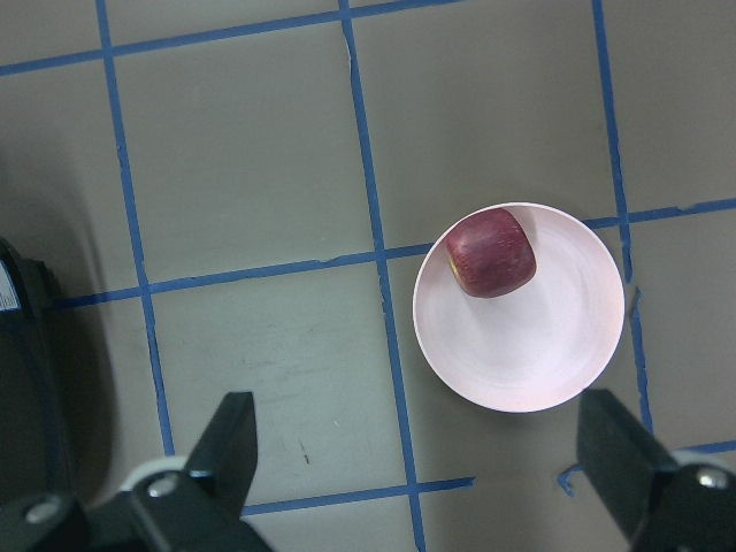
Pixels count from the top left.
which one closer to gripper, the apple or the bowl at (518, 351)? Answer: apple
